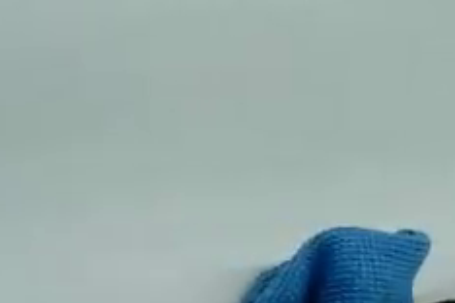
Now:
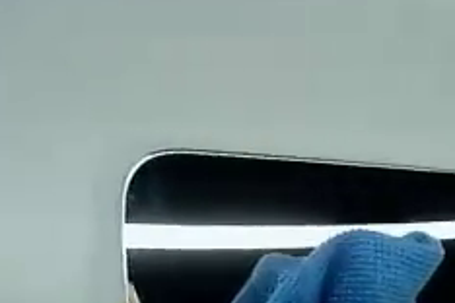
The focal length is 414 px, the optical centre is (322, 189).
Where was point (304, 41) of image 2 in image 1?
[55, 193]
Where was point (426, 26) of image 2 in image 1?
[274, 92]
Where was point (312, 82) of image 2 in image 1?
[61, 255]
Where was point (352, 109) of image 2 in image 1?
[118, 282]
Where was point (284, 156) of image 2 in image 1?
out of view
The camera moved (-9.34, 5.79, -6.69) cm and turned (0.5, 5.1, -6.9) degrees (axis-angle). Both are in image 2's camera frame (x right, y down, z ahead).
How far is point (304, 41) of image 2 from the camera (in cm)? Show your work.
In image 1: (55, 193)
Lens distortion: too large to triangulate
Depth ≈ 17.9 cm
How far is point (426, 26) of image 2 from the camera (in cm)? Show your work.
In image 1: (274, 92)
Lens distortion: too large to triangulate
Depth ≈ 23.2 cm
